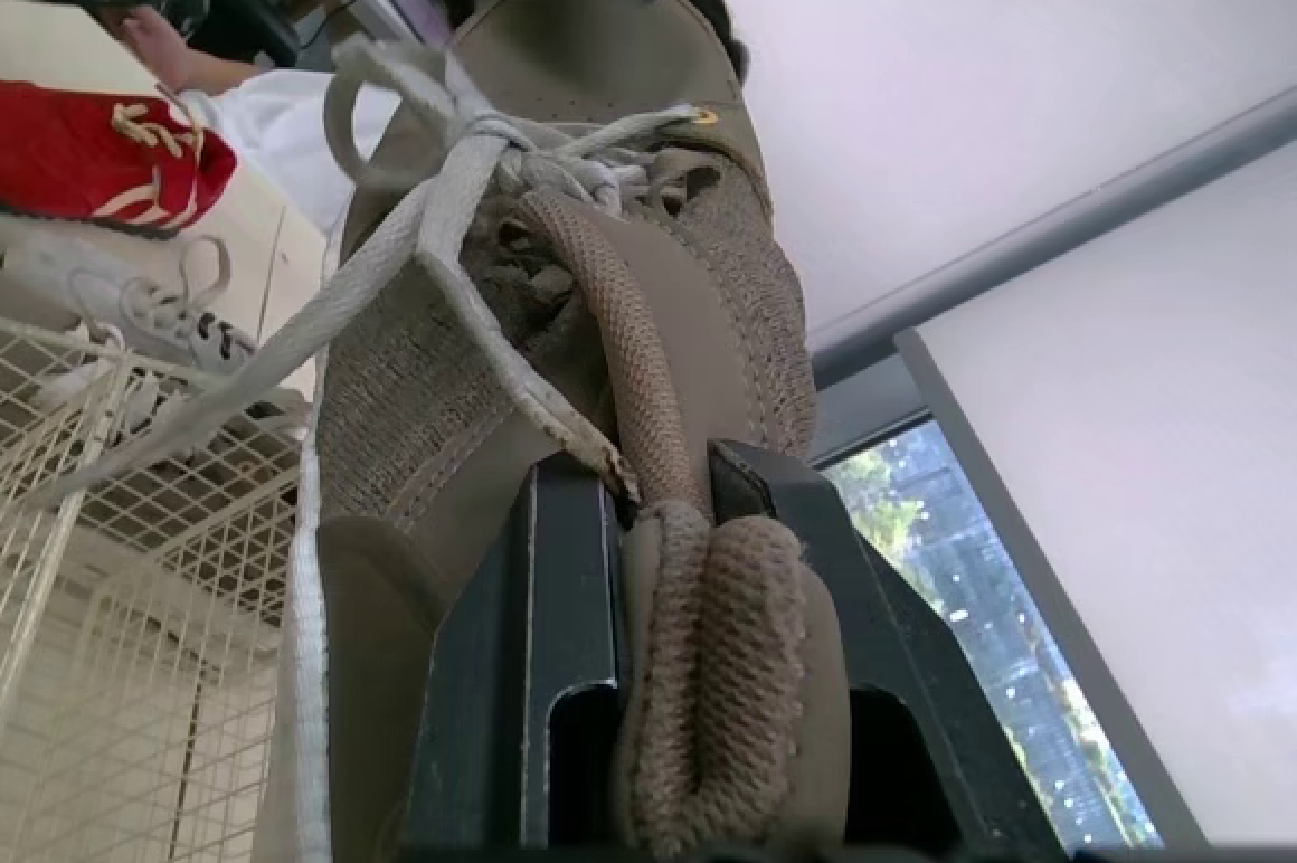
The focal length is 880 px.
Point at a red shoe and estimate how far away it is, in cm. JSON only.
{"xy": [23, 148], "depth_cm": 42.8}
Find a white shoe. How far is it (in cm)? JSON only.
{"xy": [166, 323], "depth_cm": 43.7}
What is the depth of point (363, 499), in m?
0.114
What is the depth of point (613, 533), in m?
0.076
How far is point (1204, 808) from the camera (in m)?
0.748
